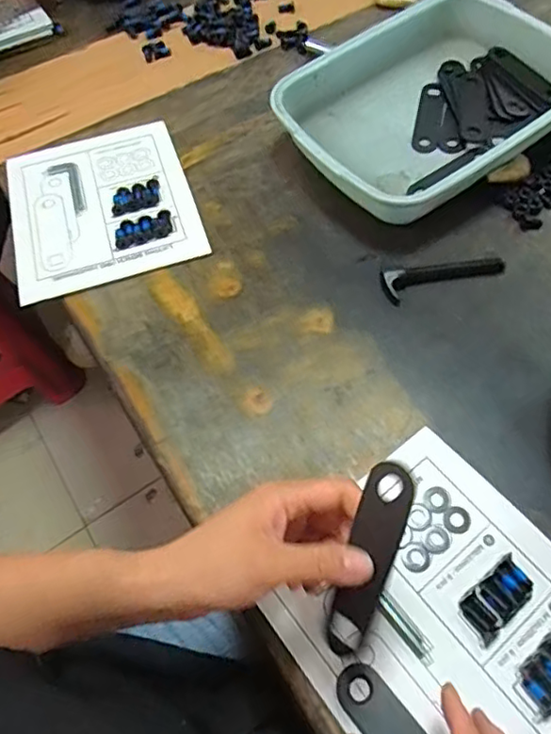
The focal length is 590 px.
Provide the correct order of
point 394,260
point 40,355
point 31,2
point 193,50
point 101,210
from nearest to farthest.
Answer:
point 394,260 → point 101,210 → point 193,50 → point 31,2 → point 40,355

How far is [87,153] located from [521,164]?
0.50m

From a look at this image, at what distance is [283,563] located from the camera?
32.4 cm

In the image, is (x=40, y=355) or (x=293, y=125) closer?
(x=293, y=125)

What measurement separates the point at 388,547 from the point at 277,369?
0.23 metres

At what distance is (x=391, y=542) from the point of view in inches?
13.07

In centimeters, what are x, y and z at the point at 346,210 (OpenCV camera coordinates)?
(7.6, -16.8, 62.6)

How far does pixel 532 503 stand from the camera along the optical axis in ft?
1.50

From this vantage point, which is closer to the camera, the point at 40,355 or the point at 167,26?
the point at 167,26

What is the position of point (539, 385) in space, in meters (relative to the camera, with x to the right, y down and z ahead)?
(0.228, 0.016, 0.506)

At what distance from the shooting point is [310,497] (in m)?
0.35

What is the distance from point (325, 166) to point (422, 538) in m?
0.36

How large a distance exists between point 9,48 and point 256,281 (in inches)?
22.90

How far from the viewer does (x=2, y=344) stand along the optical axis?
3.849ft

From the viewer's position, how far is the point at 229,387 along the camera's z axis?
52.9 cm

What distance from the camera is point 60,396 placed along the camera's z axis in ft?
4.53

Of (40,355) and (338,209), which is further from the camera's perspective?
(40,355)

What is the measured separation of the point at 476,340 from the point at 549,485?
14.1cm

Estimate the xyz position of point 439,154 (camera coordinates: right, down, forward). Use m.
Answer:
(0.186, -0.241, 0.652)

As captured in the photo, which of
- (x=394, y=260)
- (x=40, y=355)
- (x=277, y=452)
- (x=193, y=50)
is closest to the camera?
(x=277, y=452)

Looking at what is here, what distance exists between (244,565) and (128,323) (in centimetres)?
30.8

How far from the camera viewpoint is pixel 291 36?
0.81 m

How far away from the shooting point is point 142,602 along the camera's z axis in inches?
13.05
